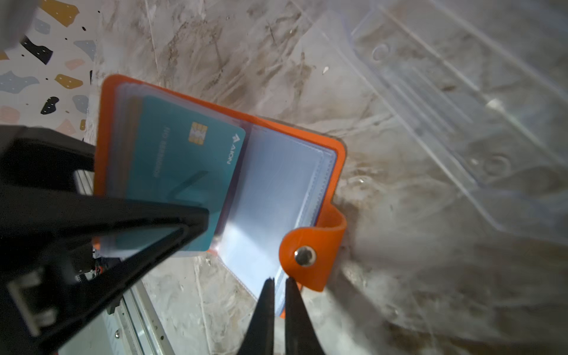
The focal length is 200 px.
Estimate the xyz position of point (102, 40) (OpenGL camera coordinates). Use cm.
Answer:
(-32.5, 23.1, -36.3)

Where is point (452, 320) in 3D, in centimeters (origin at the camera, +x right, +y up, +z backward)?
(6.6, -5.2, -7.6)

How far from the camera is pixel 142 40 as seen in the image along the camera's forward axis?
25.6cm

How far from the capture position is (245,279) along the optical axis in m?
0.139

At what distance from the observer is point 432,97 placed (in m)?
0.081

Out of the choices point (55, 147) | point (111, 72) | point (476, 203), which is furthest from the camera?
point (111, 72)

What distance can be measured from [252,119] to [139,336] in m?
0.289

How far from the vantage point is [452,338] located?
0.076m

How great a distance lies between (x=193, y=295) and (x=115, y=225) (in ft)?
0.416

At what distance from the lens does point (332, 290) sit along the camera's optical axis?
4.08 inches

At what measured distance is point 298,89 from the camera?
0.118 metres

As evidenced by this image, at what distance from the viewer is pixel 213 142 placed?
116 millimetres

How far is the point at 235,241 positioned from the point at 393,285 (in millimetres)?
98

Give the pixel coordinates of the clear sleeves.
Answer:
[277, 184]

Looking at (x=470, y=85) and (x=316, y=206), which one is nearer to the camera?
(x=470, y=85)

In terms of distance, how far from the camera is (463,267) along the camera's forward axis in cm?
7.5

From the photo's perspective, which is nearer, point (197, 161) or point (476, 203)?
point (476, 203)

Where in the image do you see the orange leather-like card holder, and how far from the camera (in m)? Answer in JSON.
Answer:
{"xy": [338, 172], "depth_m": 0.102}

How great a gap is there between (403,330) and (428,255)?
3.3 cm
